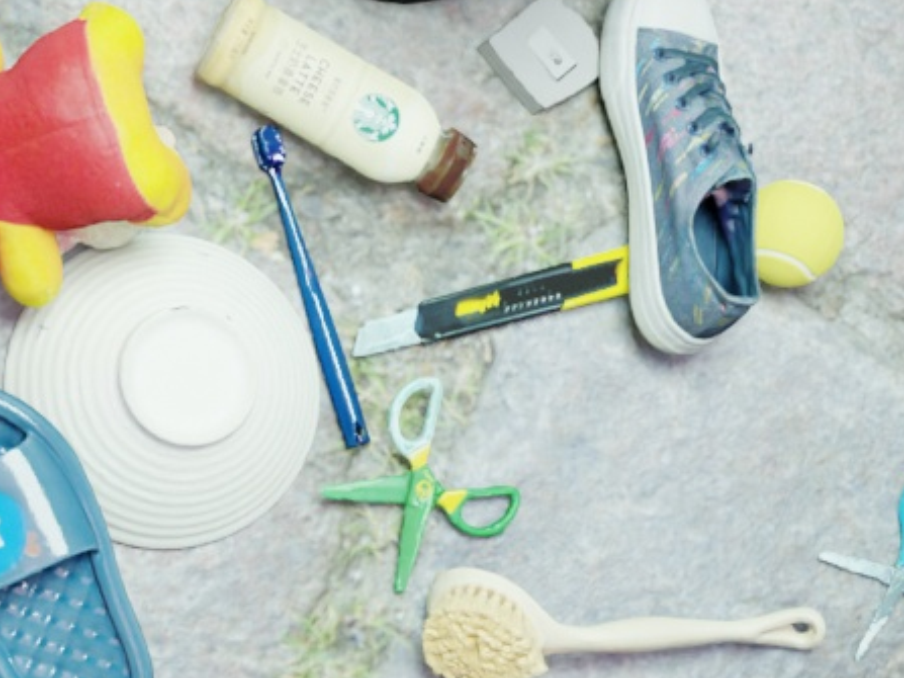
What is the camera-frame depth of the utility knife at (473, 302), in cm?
109.8
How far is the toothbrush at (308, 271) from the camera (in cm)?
105.8
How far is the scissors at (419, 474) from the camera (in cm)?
106.9
